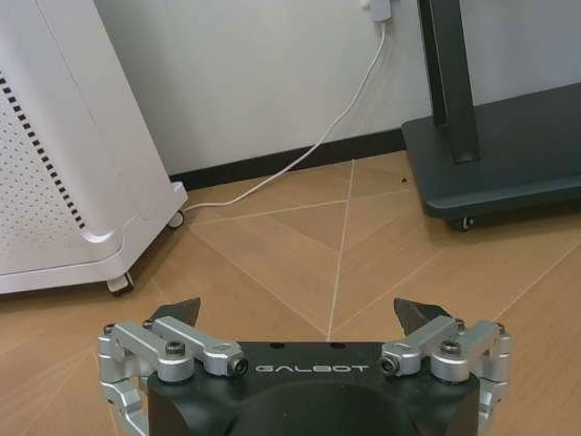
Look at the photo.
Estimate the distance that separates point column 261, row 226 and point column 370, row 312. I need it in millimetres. 386 millimetres
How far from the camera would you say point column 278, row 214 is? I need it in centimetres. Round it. 94 centimetres
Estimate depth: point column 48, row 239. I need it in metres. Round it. 0.72 metres
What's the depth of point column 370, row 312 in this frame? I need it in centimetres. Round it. 58 centimetres
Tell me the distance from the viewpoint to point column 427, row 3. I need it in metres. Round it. 0.77 metres
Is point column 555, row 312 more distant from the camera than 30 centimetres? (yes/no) yes
